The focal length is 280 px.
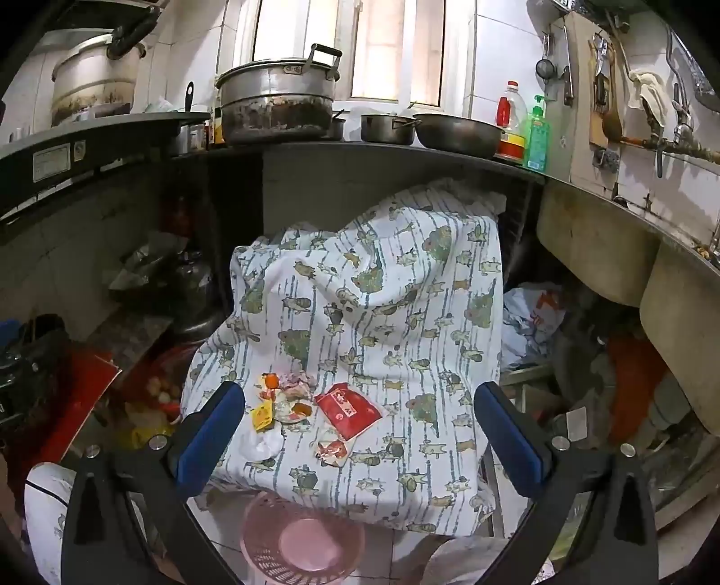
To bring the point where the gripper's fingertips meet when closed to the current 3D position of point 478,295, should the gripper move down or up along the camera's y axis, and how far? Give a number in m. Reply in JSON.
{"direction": "up", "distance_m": 0.054}

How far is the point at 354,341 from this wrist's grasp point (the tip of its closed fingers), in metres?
0.427

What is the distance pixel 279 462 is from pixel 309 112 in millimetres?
641

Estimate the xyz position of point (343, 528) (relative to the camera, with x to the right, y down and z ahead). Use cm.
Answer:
(-4.0, 57.0, 52.5)

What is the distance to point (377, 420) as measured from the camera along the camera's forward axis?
0.497 metres

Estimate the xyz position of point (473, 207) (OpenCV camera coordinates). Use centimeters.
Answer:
(26.3, -22.3, 57.6)

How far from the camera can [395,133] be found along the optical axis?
646mm

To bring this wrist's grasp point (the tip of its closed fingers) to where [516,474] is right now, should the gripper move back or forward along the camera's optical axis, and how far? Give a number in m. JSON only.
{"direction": "back", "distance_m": 0.061}

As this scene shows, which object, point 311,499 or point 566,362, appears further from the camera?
point 566,362

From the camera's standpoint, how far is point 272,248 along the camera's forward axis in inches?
28.23

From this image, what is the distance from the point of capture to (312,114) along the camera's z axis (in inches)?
17.46

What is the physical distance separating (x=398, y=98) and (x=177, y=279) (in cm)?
90.2

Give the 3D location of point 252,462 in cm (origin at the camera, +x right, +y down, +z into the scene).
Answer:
(-18.3, 27.2, 39.1)

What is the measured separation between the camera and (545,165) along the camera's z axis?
63.1 cm

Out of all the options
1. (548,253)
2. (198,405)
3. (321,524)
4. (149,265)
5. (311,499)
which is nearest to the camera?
(311,499)

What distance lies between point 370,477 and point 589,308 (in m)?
0.596

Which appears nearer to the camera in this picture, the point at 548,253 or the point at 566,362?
the point at 566,362

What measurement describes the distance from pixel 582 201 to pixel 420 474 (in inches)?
22.05

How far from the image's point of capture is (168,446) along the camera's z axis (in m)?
0.064

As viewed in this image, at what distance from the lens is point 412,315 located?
55.4 centimetres

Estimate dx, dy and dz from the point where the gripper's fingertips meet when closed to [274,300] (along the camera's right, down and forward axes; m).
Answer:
(-0.154, -0.041, 0.352)

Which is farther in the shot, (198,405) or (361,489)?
(198,405)

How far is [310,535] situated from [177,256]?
0.816 meters

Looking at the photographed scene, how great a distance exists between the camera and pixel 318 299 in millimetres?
496

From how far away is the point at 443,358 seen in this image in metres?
0.608

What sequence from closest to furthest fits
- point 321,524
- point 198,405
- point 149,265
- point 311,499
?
point 311,499 → point 198,405 → point 321,524 → point 149,265

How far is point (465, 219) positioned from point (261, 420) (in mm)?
560
